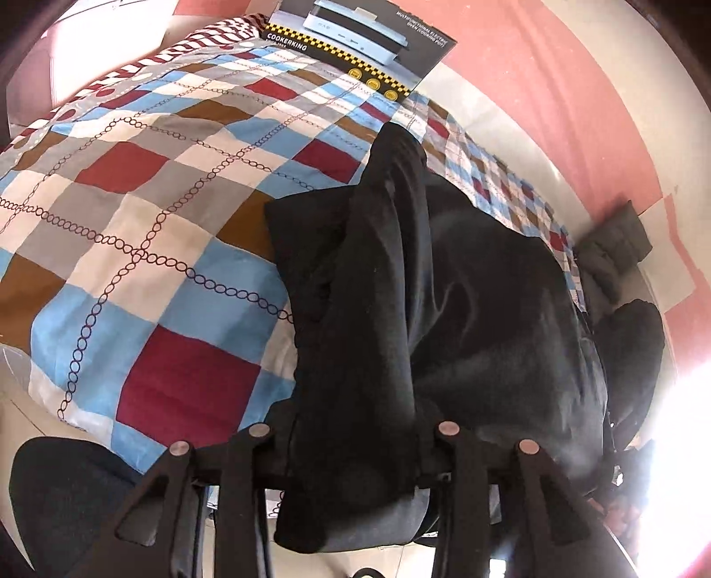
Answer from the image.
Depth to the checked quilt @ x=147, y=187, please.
~154 mm
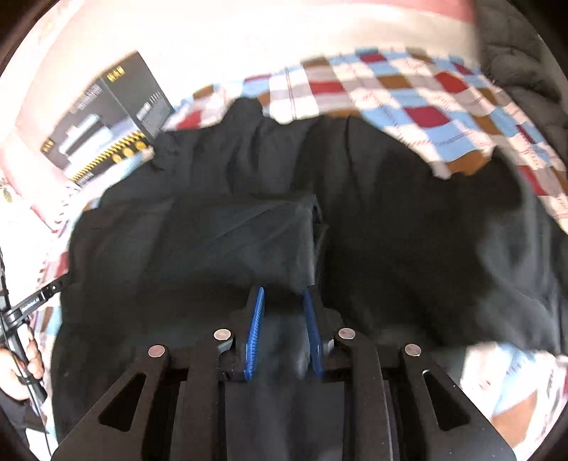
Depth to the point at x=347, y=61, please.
~389 mm
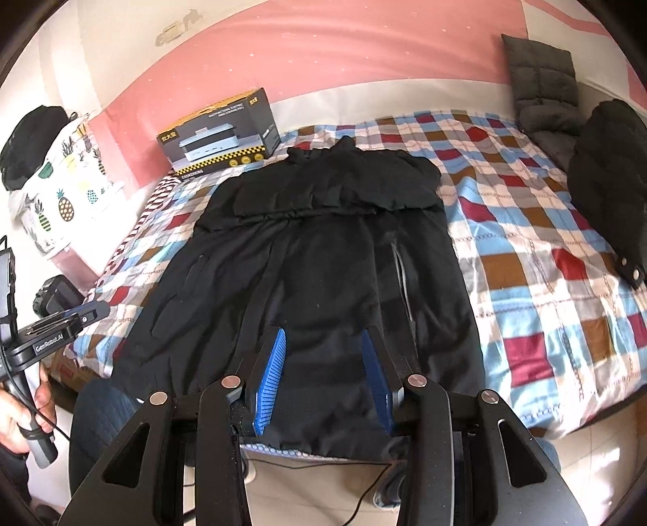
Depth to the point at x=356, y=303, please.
~285 mm
